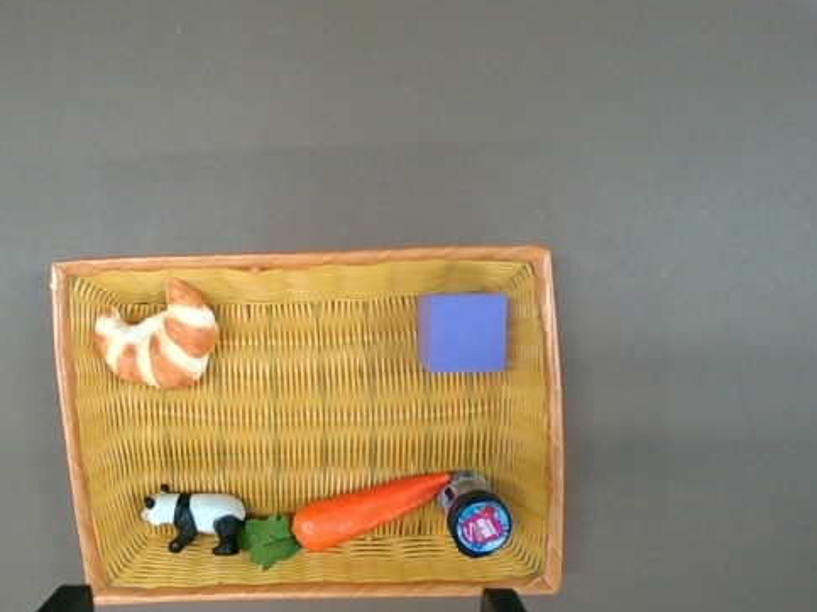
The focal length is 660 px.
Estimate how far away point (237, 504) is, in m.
0.57
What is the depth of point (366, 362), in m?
0.58
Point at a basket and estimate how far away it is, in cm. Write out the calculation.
Location: (313, 404)
Edge pixels: (64, 434), (560, 417)
Span in pixels = √((560 − 64)² + (434 − 417)²) = 496 px
Actual span ≈ 39.7 cm
Distance = focal length × actual span / span in pixels = 660 × 39.7 / 496 = 52.8 cm
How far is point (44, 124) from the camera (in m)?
0.56
